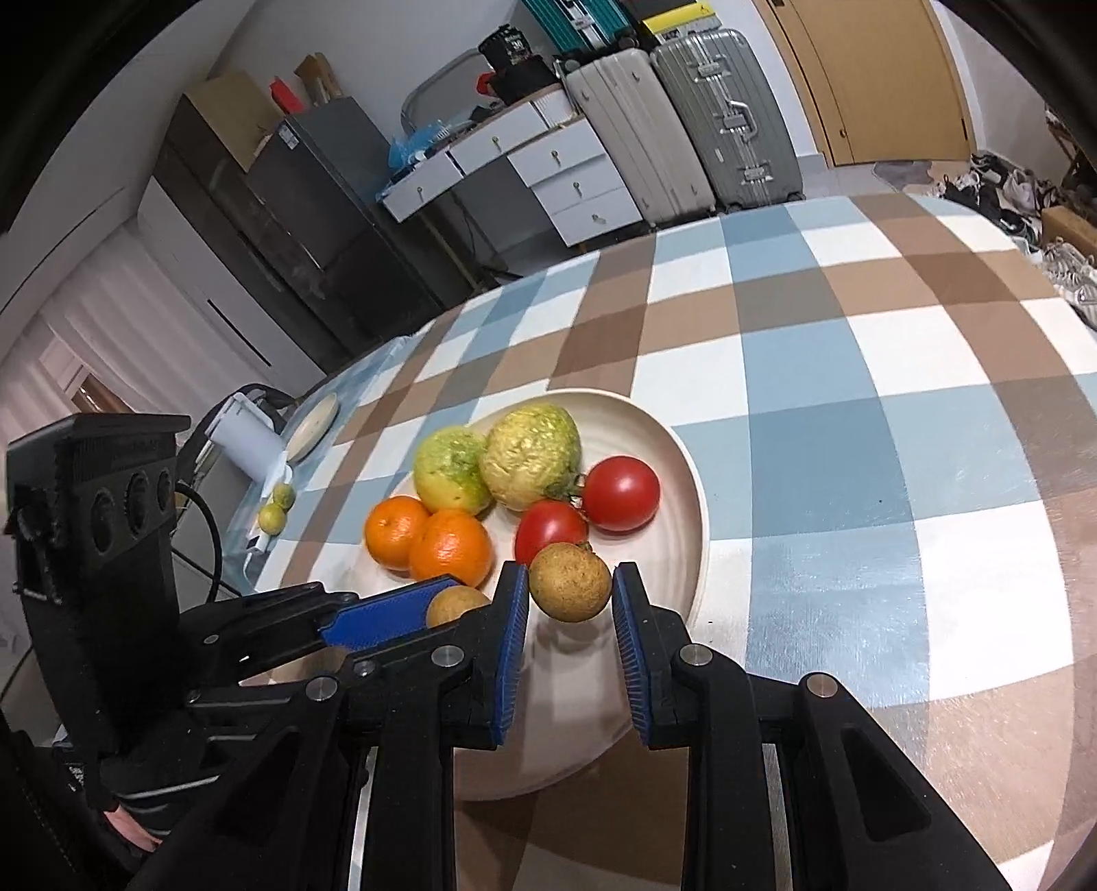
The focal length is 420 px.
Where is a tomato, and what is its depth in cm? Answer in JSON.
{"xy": [548, 530], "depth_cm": 16.8}
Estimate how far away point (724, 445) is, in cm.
18.6
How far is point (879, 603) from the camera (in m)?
0.110
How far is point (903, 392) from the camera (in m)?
0.147
